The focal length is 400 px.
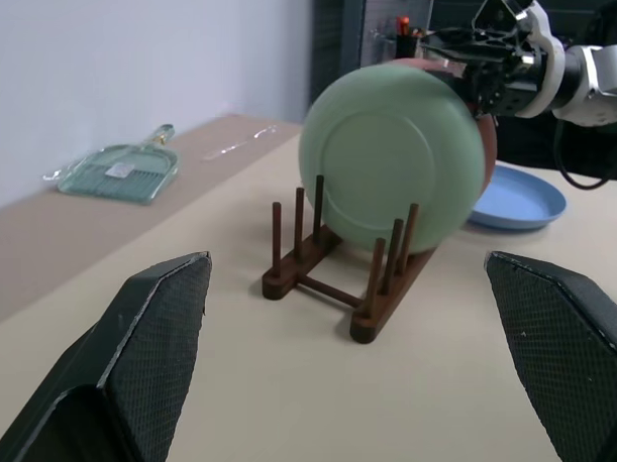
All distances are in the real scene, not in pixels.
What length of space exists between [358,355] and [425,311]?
9.0cm

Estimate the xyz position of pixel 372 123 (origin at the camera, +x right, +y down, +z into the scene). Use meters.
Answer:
(0.056, -0.094, 0.352)

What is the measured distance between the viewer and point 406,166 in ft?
1.153

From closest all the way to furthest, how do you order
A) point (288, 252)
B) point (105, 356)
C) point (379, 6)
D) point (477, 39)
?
point (105, 356), point (477, 39), point (288, 252), point (379, 6)

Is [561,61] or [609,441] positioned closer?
[609,441]

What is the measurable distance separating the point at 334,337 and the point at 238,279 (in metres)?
0.117

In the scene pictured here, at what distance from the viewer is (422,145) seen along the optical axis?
336 millimetres

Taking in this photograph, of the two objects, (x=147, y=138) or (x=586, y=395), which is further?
(x=147, y=138)

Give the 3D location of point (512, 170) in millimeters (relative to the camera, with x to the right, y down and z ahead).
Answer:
(328, -96, 637)

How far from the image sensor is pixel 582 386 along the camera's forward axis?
2.62 inches

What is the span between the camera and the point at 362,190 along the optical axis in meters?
0.387

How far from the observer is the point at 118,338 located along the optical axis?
0.204 ft

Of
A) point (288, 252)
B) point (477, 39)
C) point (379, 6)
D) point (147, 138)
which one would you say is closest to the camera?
point (477, 39)

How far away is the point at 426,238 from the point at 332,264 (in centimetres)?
10.4

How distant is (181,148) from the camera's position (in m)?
0.713

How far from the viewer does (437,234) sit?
1.224ft

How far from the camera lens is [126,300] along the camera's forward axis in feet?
0.232

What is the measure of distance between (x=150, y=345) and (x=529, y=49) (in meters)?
0.377

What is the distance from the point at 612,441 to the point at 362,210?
33.9cm

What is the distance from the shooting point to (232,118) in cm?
87.3

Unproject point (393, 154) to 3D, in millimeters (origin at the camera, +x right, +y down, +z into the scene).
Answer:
(75, -67, 354)

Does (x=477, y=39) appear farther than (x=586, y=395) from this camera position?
Yes

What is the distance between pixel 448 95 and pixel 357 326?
204 millimetres
